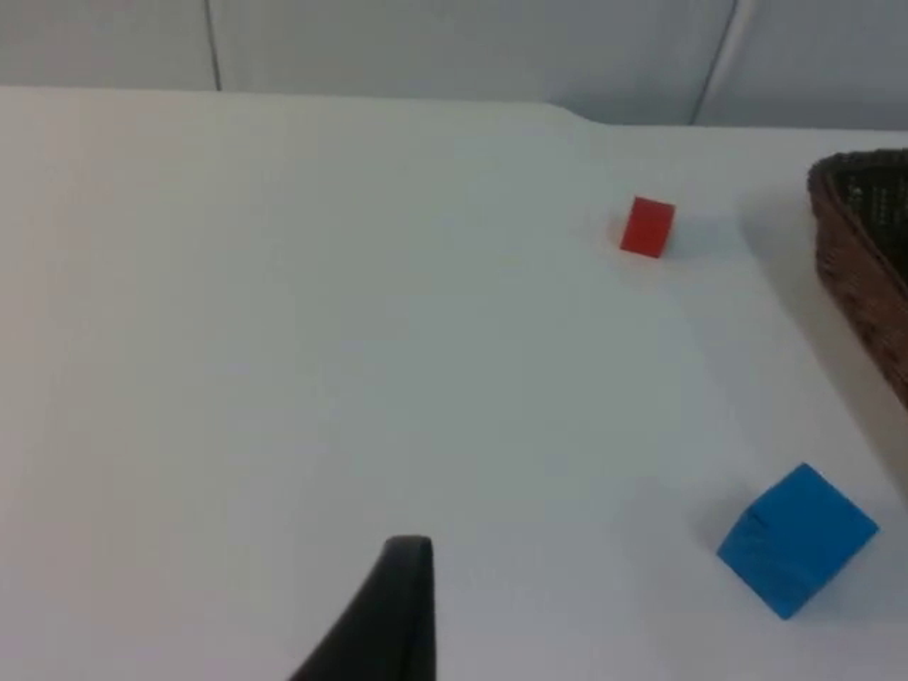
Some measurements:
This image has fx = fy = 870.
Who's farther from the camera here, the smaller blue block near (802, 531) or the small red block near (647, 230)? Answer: the small red block
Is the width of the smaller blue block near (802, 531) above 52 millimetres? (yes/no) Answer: yes
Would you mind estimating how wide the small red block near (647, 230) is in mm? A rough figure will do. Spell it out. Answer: twenty-eight millimetres
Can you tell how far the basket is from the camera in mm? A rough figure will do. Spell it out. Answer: five hundred ninety-eight millimetres
